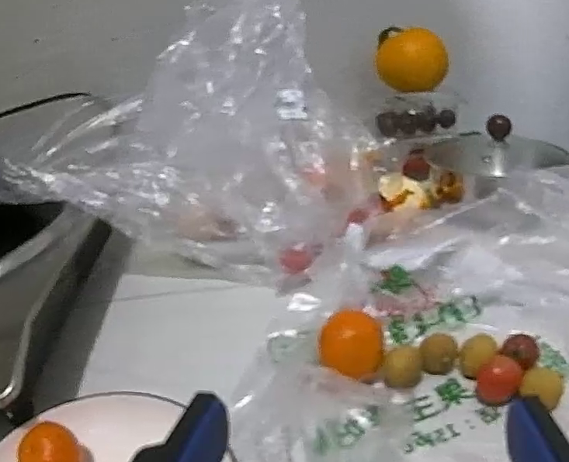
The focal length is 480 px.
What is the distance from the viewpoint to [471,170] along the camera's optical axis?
440 millimetres

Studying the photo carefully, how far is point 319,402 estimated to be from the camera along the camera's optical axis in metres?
0.269

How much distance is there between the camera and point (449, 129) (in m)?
0.608

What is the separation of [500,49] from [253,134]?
534mm

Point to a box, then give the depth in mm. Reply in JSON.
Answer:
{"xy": [416, 121], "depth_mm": 610}

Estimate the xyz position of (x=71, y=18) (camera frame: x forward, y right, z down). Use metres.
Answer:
(0.584, -0.313, -0.305)

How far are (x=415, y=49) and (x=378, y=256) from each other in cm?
34.8

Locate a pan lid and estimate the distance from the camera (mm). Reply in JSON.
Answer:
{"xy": [507, 156], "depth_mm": 454}

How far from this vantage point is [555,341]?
0.284m

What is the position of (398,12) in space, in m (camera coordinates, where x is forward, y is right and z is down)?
(0.660, 0.161, -0.340)

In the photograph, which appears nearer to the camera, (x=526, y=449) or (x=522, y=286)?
(x=526, y=449)

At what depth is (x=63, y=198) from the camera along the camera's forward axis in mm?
425

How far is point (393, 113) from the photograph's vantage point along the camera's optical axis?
2.013 feet

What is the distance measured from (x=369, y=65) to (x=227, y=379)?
21.20 inches

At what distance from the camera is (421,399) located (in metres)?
0.262

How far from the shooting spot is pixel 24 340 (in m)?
0.258

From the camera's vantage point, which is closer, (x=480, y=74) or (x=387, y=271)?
(x=387, y=271)

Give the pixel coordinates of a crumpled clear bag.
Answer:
[227, 139]

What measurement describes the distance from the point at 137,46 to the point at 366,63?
33.7 centimetres

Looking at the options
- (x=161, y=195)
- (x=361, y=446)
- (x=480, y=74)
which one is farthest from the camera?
(x=480, y=74)
